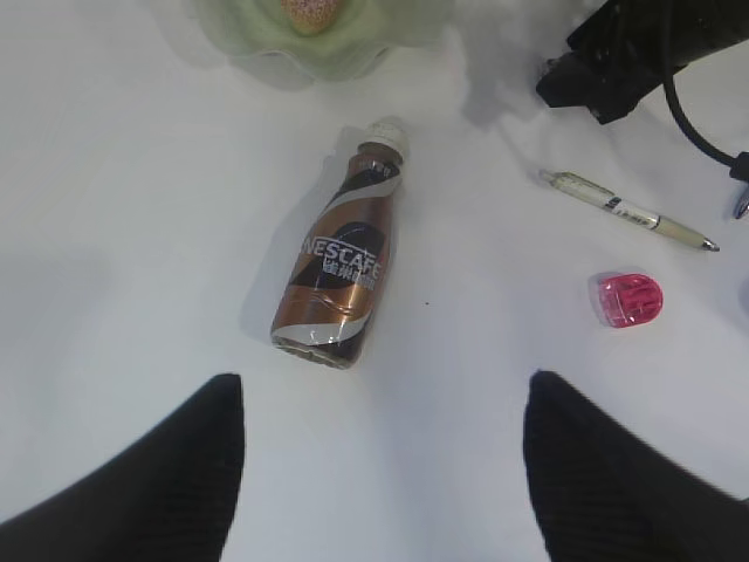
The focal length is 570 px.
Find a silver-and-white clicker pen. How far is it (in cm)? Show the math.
Location: (570, 184)
Opposite edges: (542, 171), (718, 251)
Size in the image = √((718 - 542)² + (251 - 171)²) = 193 px
True size ≈ 14.9 cm
Distance from the camera = focal length · true size / size in the image = 570 · 14.9 / 193 = 44.0 cm
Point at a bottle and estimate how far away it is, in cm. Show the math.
Location: (334, 292)
Opposite edges: (314, 225), (390, 254)
Size in the image = √((390 - 314)² + (254 - 225)²) = 81 px
True size ≈ 5.3 cm
Distance from the camera = focal length · true size / size in the image = 570 · 5.3 / 81 = 37.3 cm
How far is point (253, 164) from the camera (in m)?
0.41
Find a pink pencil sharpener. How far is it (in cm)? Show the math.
Location: (630, 299)
Opposite edges: (628, 274), (633, 324)
Size in the image = √((633 - 628)² + (324 - 274)²) = 50 px
True size ≈ 3.6 cm
Distance from the camera = focal length · true size / size in the image = 570 · 3.6 / 50 = 41.0 cm
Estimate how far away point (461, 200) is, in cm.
43.1
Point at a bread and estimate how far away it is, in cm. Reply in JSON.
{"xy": [302, 18], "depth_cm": 40.6}
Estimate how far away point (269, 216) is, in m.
0.41
